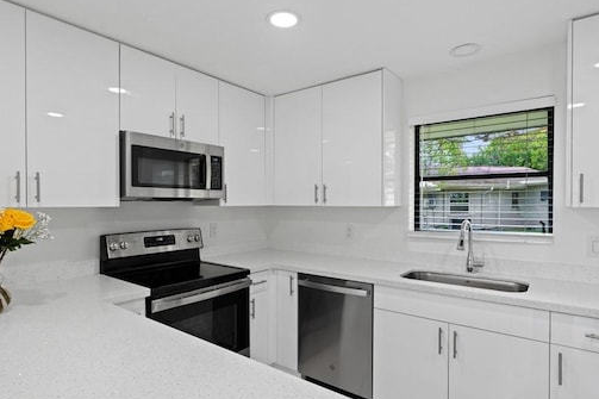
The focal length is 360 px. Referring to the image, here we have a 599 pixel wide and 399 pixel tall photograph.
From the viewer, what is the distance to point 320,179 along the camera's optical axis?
275 cm

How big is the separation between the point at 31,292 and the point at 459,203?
2613mm

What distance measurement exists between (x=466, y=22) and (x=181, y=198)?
1.87m

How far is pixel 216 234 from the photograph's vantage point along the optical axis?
120 inches

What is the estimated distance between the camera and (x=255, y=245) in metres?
3.42

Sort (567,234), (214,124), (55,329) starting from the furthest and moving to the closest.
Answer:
(214,124)
(567,234)
(55,329)

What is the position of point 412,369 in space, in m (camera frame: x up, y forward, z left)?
(-0.98, 2.06, -0.65)

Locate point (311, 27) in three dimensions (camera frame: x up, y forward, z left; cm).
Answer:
(88, 189, -6)

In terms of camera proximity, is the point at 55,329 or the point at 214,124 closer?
the point at 55,329

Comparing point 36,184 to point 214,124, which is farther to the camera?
point 214,124

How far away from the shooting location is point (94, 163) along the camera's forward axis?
1.91 meters

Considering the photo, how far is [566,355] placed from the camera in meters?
1.63

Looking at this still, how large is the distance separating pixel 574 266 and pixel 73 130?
2.85 metres

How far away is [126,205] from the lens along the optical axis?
8.00 feet

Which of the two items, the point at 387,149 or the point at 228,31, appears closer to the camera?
the point at 228,31

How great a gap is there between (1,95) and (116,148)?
53 cm

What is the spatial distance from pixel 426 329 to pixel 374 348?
365 millimetres

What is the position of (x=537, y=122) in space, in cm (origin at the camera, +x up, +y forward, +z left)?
(48, 228, -148)

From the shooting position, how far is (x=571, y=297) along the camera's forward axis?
1737 mm

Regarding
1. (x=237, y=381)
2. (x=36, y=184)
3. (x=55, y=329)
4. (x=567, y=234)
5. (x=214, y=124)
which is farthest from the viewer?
(x=214, y=124)

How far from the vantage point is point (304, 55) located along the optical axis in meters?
2.24

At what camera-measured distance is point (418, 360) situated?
2.04 meters

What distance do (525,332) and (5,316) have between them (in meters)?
2.27
